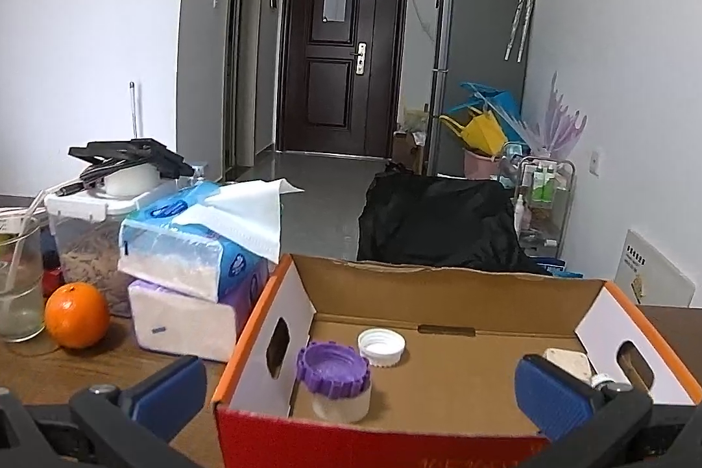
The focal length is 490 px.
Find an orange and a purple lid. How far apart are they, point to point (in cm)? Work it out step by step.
Orange: pixel (78, 309), depth ~ 38.2 cm
Purple lid: pixel (333, 370), depth ~ 34.7 cm
Difference in the image plane ~ 23.8 cm
Depth difference = 38.2 - 34.7 = 3.5 cm
Distance = sqrt(difference in the image plane**2 + depth difference**2) = sqrt(23.8**2 + 3.5**2) = 24.1 cm
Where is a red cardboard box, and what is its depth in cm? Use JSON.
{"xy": [442, 391], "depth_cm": 39.9}
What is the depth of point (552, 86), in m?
2.30
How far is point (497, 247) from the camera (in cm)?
152.0
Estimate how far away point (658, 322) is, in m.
0.53
